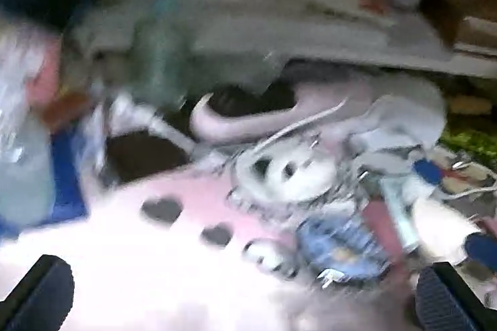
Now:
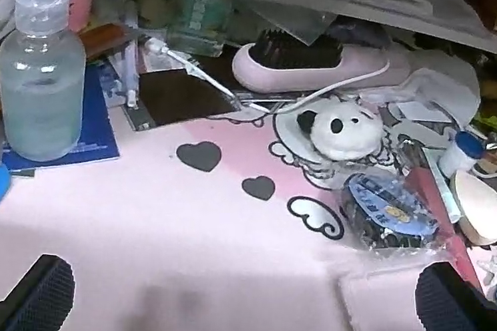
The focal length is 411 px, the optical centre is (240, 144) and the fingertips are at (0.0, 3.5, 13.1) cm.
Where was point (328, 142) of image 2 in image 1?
[281, 187]
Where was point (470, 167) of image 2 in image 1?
[431, 192]
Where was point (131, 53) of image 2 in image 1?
[97, 117]
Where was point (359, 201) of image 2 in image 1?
[309, 246]
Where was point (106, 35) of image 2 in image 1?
[74, 102]
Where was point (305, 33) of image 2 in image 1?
[260, 79]
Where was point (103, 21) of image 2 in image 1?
[72, 86]
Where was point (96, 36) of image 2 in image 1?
[65, 104]
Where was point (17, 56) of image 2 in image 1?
out of view
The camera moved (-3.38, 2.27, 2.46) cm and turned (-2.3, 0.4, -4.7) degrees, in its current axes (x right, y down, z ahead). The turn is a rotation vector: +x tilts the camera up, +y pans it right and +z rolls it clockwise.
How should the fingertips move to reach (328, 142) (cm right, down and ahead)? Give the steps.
Same point in image 1: (281, 187)
Lens distortion: small
Without the rotation = (281, 187) rotated by (2.3, -0.4, 4.7) degrees = (275, 173)
Parallax in x = 275 − 328 = -53 px
Pixels from centre = 275 − 240 = 35 px
Depth = (focal length × move right − pixels from centre × move ahead) / parallax = (411 × (-3.38) − 35 × 2.46) / (-53) = (-1389.18 − 86.1) / (-53) = -1475.28 / (-53) = 27.8 cm
Right of the camera = (x − centre x) × depth / focal length = (328 − 240) × 27.8 / 411 = 6.0 cm
Down from the camera = (y − centre y) × depth / focal length = (142 − 144) × 27.8 / 411 = -0.1 cm
Offset = (right, down, depth) − fingertips = (6.0, -0.1, 27.8) − (0.0, 3.5, 13.1) = (6.0, -3.6, 14.7) cm
Between the fingers? no
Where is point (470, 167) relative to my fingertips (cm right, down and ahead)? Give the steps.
Same point in image 1: (431, 192)
Lens distortion: too large to triangulate
Depth ≈ 30.6 cm
Right of the camera ≈ 19.3 cm
Down from the camera ≈ 1.9 cm
Offset = (right, down, depth) − fingertips = (19.3, 1.9, 30.6) − (0.0, 3.5, 13.1) = (19.3, -1.6, 17.5) cm
Between the fingers? no
